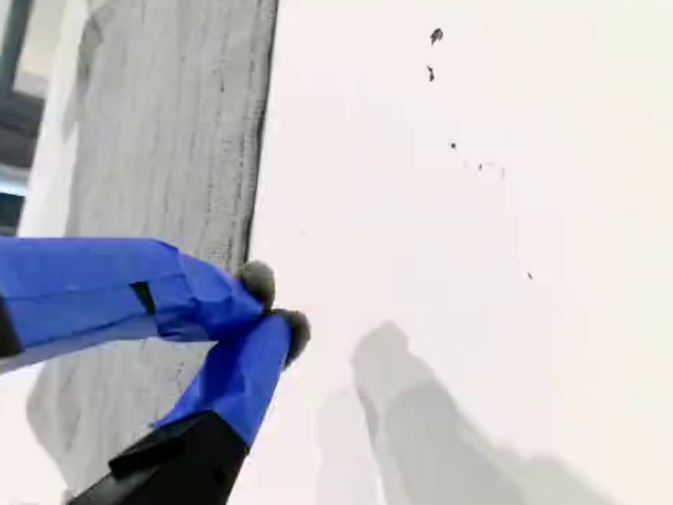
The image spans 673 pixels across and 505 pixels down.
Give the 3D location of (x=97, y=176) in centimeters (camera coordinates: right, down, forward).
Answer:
(-15.1, -4.8, 40.8)

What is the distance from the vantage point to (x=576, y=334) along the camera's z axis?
11.1cm

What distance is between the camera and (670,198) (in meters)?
0.10

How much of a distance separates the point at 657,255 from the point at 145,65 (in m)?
0.31

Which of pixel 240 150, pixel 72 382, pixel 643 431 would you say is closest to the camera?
pixel 643 431

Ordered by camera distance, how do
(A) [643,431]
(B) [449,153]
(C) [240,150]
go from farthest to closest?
(C) [240,150], (B) [449,153], (A) [643,431]

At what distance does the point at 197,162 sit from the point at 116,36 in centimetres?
20.6

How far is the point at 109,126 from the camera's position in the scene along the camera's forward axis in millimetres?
402

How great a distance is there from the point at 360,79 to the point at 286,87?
42 millimetres

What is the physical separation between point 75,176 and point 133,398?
0.775 ft

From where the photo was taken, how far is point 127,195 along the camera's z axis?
0.35 metres

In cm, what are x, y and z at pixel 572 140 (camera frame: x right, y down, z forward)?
(4.2, -2.0, 11.6)

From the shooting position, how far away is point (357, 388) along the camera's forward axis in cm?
15.9

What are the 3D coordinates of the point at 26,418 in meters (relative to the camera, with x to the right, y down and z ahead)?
(-0.230, 0.123, 0.477)

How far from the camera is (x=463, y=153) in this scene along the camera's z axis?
138 mm

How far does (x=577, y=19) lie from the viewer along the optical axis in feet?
0.38

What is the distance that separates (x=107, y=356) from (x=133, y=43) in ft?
0.60

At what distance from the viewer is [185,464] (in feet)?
0.30

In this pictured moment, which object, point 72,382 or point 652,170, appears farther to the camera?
point 72,382

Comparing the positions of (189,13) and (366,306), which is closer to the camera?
(366,306)

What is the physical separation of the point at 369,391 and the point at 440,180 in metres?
0.05

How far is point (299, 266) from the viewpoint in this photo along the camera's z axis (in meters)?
0.19
